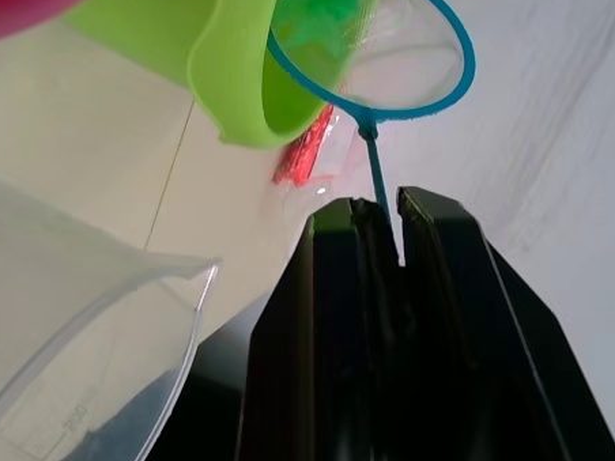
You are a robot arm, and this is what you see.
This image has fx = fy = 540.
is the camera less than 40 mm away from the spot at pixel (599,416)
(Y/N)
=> N
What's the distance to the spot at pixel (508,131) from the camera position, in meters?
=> 0.659 m
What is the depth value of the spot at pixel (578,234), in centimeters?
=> 62.8 cm
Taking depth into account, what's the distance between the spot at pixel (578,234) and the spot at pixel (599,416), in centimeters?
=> 64.1 cm
